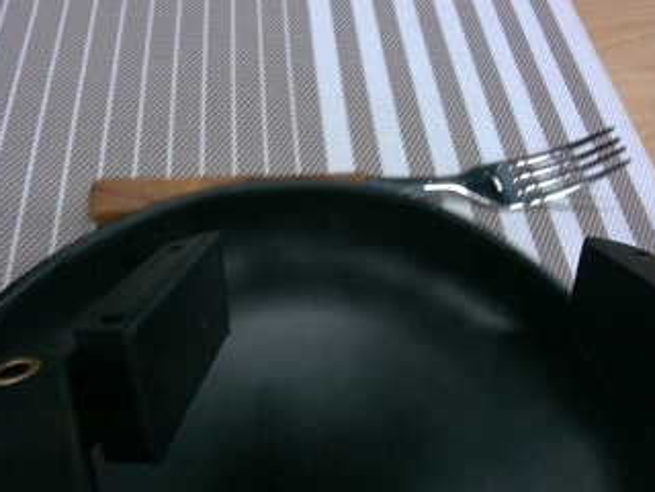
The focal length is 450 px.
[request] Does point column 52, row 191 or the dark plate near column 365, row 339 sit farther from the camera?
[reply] Point column 52, row 191.
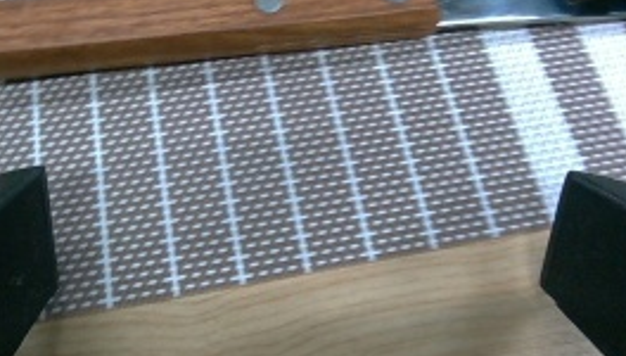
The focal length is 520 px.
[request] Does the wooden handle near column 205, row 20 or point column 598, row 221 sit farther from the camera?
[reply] The wooden handle near column 205, row 20.
